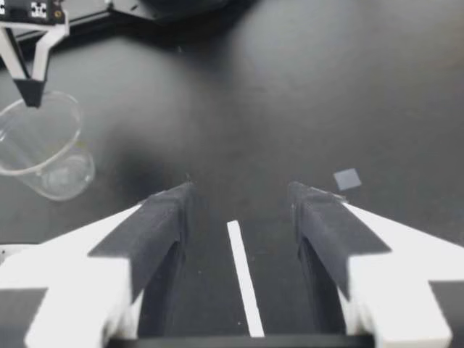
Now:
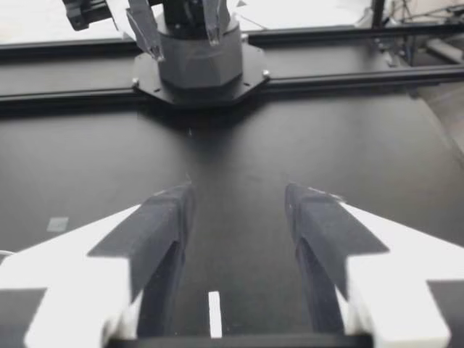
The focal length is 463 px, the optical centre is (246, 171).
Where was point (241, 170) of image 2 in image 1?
[242, 82]
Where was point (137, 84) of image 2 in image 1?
[111, 5]
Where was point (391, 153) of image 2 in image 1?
[410, 30]
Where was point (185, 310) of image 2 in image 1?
[204, 249]
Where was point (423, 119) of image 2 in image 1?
out of view
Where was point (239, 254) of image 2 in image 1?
[253, 178]
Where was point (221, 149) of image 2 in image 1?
[217, 62]
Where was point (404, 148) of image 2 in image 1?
[424, 22]
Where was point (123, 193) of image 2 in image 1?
[120, 132]
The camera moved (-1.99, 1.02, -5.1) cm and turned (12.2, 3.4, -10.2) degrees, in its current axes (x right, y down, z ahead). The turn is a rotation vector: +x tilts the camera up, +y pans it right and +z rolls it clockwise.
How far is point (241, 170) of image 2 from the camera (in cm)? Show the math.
In image 1: (242, 82)
Lens distortion: small
Without the rotation = (242, 82) rotated by (-12.2, -3.4, 10.2) degrees = (222, 179)
Parallax in x = 222 − 241 = -19 px
Pixels from centre = 222 − 246 = -24 px
Depth = (focal length × move right − pixels from centre × move ahead) / parallax = (463 × (-1.99) − (-24) × (-5.1)) / (-19) = (-921.37 − 122.4) / (-19) = -1043.77 / (-19) = 54.9 cm
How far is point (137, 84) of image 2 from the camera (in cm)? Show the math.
In image 1: (111, 5)
Lens distortion: small
Without the rotation = (111, 5) rotated by (-12.2, -3.4, 10.2) degrees = (111, 85)
Parallax in x = 111 − 137 = -26 px
Pixels from centre = 111 − 246 = -135 px
Depth = (focal length × move right − pixels from centre × move ahead) / parallax = (463 × (-1.99) − (-135) × (-5.1)) / (-26) = (-921.37 − 688.5) / (-26) = -1609.87 / (-26) = 61.9 cm
